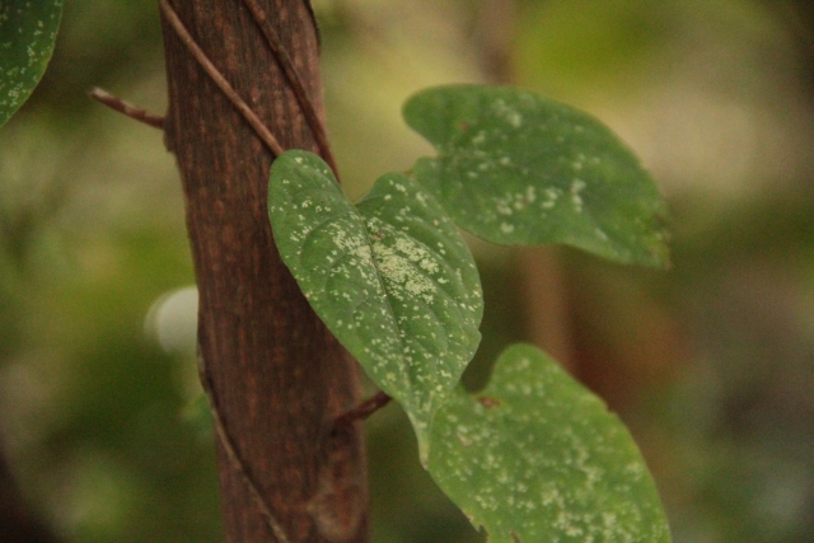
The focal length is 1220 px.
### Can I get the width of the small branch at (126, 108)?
0.3 cm

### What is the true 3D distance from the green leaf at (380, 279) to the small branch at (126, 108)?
7.0 cm

